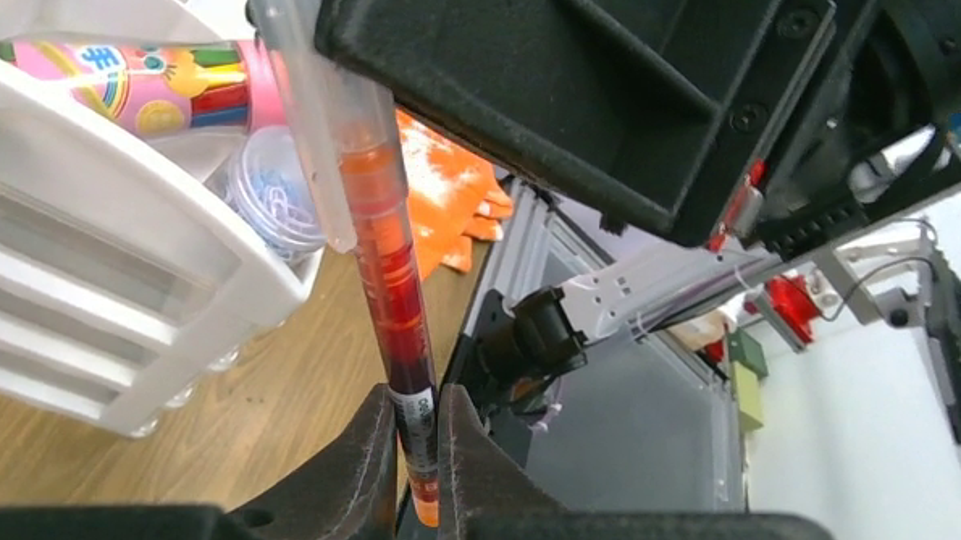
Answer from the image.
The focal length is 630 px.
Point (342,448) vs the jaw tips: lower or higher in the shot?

Lower.

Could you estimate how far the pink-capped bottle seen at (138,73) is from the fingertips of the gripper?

Around 7.8 in.

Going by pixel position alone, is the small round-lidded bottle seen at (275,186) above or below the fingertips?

Above.

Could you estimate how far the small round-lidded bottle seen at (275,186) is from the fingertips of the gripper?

Around 6.7 in.

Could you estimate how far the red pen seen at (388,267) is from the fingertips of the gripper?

Around 2.2 in.

